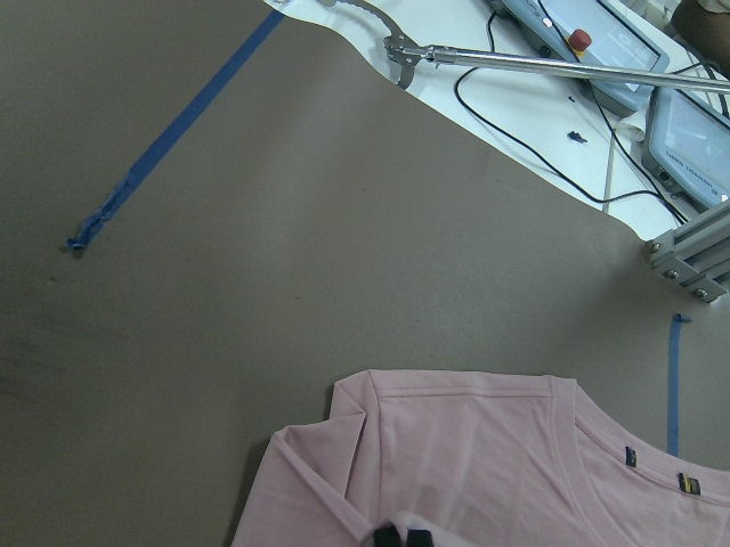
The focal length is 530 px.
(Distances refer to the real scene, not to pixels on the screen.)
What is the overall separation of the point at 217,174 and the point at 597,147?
1.838ft

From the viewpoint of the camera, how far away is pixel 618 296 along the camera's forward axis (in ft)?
1.386

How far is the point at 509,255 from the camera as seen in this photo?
15.56 inches

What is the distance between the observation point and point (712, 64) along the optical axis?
1.025 m

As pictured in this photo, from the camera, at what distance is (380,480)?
0.920ft

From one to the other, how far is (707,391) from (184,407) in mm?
390

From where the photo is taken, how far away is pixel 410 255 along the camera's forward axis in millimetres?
358

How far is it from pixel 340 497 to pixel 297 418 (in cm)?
4.5

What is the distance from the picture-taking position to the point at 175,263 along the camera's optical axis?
29.0cm

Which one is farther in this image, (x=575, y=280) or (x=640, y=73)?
(x=640, y=73)

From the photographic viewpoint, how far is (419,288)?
348 mm

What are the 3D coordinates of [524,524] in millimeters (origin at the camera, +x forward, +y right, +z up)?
(301, 90, -141)

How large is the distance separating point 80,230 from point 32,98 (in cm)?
9.0

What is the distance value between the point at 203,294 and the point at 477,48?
1.857ft

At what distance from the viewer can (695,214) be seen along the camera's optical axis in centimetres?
72.5

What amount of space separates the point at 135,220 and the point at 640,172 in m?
0.666

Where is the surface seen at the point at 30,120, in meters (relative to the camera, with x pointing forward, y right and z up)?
(0.293, -0.186, 0.087)

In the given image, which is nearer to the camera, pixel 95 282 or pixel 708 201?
pixel 95 282

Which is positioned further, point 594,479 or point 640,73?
point 640,73

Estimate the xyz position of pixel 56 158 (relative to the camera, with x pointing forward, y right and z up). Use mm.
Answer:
(289, -169, 64)

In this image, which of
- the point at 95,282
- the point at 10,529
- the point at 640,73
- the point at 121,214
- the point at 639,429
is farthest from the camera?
the point at 640,73

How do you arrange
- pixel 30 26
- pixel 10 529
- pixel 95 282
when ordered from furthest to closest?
pixel 30 26 → pixel 95 282 → pixel 10 529

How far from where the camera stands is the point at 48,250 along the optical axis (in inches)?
10.49
